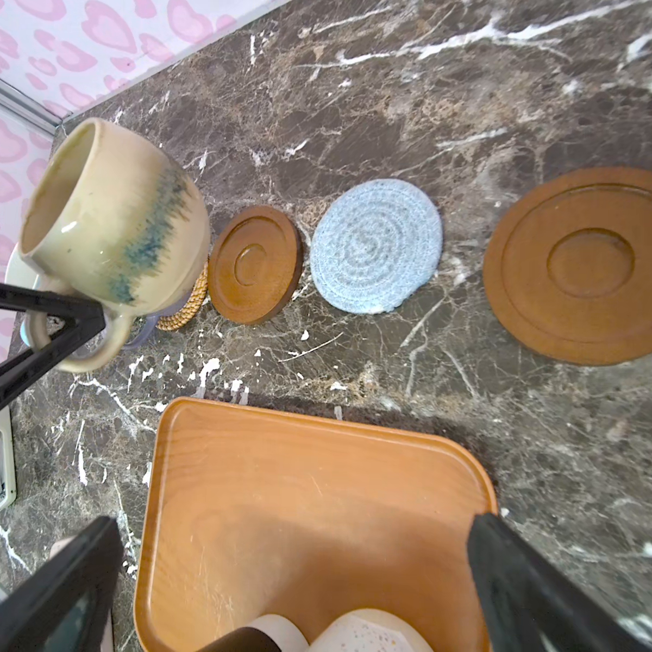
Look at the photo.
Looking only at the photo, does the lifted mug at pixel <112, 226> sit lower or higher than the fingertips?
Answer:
higher
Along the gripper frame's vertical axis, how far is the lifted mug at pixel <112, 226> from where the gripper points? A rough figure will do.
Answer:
up by 48mm
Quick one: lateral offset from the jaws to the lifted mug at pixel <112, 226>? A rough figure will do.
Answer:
left by 87mm
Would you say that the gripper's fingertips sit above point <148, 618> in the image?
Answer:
yes
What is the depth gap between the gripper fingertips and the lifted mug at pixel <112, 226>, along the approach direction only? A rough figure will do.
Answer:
about 123mm
